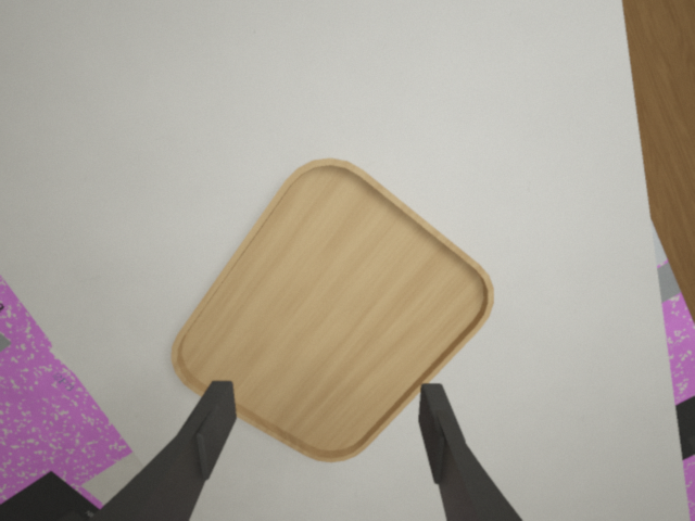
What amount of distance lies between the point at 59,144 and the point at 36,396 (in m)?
0.18

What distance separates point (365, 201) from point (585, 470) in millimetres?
294

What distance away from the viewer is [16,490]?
0.847 feet

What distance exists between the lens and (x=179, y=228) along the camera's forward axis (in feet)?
0.67

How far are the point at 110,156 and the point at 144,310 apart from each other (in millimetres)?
100

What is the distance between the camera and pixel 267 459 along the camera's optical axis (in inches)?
10.08

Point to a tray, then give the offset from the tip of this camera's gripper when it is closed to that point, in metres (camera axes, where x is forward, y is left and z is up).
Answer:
(332,313), offset (0.083, 0.001, 0.024)

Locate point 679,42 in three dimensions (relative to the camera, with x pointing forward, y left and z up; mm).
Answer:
(792, -823, 540)

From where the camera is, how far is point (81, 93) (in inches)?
7.14

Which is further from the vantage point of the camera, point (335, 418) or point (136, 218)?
point (335, 418)

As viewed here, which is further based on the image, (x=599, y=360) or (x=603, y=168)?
(x=599, y=360)

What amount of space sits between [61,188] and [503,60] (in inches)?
10.77

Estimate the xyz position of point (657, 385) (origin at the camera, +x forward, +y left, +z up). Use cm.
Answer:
(24.8, -24.0, -9.7)

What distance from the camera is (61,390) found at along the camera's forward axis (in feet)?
0.77

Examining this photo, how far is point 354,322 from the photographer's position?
22.2 cm

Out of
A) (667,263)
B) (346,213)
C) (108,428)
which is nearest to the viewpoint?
(346,213)

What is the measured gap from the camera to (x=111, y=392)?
0.23 m

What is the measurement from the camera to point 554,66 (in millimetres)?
185
